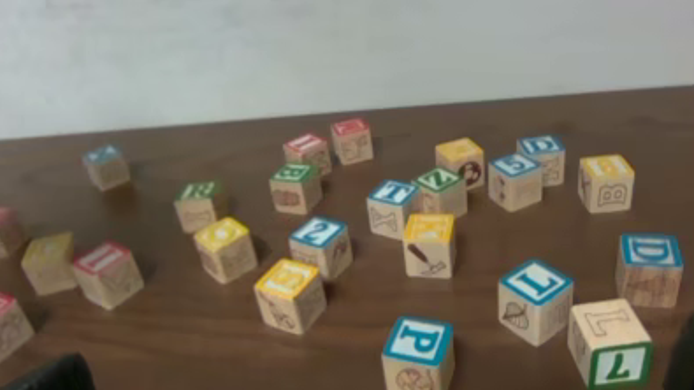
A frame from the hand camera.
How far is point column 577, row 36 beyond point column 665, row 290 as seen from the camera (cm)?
24.9cm
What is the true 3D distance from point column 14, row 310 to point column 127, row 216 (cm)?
14.5cm
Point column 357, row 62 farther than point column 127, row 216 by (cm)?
10.2cm
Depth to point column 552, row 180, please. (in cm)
43.8cm
